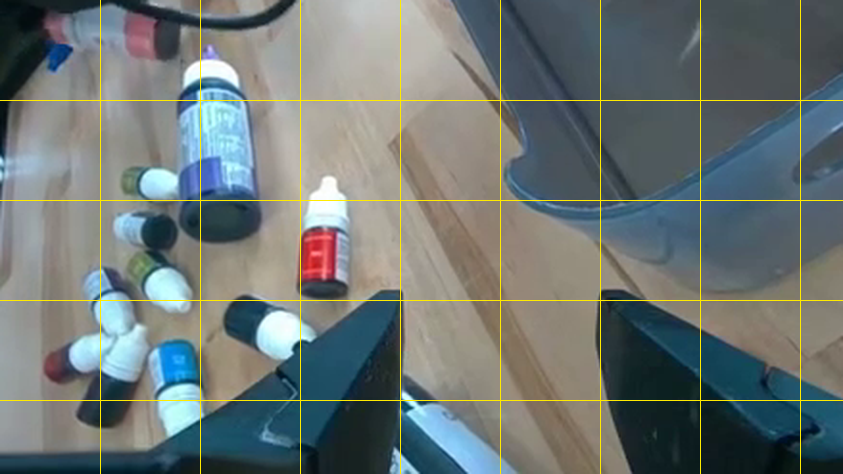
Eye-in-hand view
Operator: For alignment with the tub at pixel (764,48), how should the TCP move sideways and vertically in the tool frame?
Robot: 7.8 centimetres right and 3.8 centimetres up, roughly.
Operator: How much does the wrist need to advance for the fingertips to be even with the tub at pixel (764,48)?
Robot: About 8.9 centimetres, forward only.
